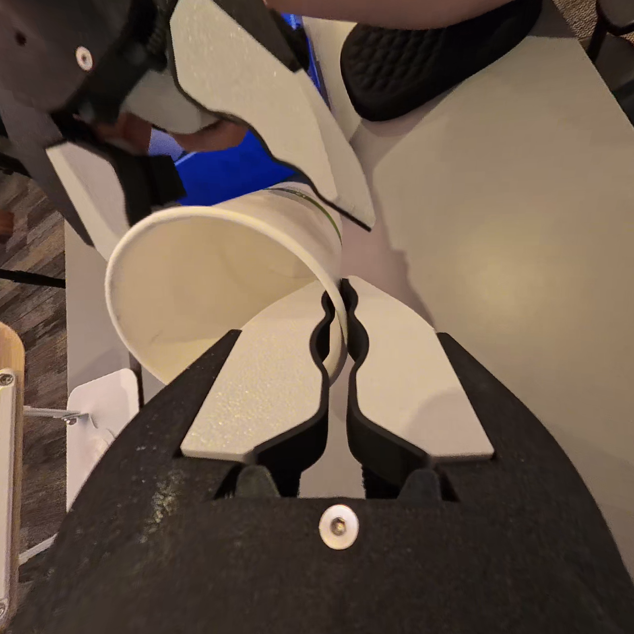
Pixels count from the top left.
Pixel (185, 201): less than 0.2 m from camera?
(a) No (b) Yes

a

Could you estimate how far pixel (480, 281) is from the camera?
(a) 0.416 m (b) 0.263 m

b

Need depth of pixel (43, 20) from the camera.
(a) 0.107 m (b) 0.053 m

a

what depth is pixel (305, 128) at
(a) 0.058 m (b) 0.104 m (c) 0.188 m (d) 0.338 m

b

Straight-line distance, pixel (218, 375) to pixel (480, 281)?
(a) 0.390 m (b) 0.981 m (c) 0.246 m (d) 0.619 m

c

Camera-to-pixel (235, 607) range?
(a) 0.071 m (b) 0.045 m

b

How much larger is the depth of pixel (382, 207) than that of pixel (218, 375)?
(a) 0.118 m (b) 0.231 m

b

